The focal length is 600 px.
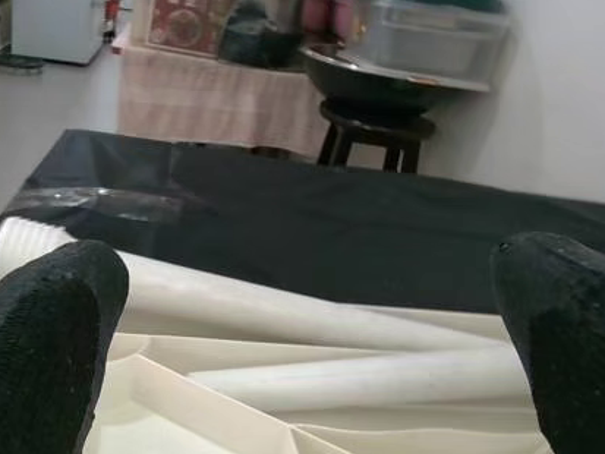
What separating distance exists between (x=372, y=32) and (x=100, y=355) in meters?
1.224

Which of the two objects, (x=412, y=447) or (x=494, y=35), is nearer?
(x=412, y=447)

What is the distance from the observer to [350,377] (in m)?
0.376

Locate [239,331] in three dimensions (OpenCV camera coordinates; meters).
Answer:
(-0.042, 0.070, 0.403)

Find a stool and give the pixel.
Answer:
[361,131]

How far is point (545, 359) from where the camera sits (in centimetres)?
8.7

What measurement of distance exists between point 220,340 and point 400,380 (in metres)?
0.117

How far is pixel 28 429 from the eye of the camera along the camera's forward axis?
0.218 feet

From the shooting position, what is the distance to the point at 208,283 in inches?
16.01

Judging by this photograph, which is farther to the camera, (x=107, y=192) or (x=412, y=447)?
(x=107, y=192)

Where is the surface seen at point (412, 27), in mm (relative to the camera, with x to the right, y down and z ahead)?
(220, -401, 1193)

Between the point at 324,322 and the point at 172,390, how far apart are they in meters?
0.115

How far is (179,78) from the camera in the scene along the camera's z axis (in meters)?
1.466

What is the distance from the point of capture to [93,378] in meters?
0.087

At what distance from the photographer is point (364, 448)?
34.2 centimetres

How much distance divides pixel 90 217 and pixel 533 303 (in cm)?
53.9

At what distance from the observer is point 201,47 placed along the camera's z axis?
1.478 m

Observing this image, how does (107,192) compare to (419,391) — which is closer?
(419,391)
